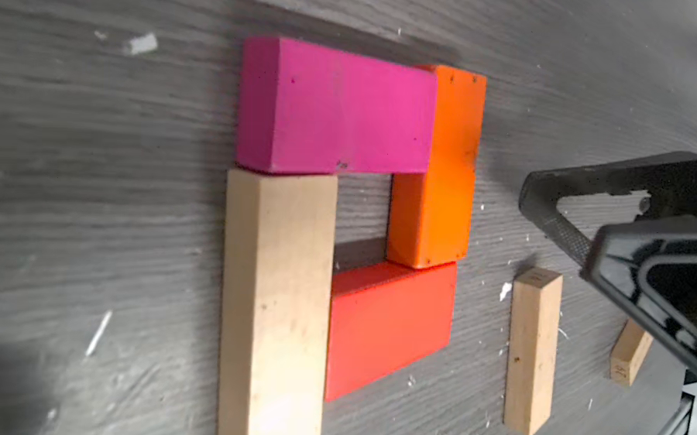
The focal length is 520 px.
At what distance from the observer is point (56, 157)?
9.7 centimetres

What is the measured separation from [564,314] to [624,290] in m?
0.168

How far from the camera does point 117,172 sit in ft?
0.347

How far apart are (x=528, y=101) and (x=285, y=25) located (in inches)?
5.49

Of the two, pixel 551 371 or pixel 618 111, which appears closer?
pixel 551 371

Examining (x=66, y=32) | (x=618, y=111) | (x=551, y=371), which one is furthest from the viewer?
(x=618, y=111)

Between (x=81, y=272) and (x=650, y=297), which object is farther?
(x=650, y=297)

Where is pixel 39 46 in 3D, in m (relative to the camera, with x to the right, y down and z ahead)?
(-0.055, -0.029, 0.092)

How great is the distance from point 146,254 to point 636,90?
1.074 ft

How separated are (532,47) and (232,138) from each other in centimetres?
15.6

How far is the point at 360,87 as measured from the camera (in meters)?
0.131

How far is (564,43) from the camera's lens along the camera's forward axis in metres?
0.245

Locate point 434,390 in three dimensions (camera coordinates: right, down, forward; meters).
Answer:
(0.035, 0.065, 0.213)

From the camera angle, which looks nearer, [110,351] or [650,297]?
[110,351]

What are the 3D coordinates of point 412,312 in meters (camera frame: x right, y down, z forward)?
(0.021, 0.028, 0.166)

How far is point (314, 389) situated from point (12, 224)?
80 mm

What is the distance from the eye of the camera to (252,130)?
0.389ft

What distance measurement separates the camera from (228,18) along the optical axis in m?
0.117

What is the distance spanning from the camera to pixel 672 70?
0.388 meters

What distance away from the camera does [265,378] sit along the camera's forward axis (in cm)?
12.6

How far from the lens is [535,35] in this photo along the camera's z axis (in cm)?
22.3

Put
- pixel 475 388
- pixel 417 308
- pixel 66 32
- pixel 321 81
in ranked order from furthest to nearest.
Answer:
1. pixel 475 388
2. pixel 417 308
3. pixel 321 81
4. pixel 66 32

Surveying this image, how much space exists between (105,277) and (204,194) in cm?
2.7
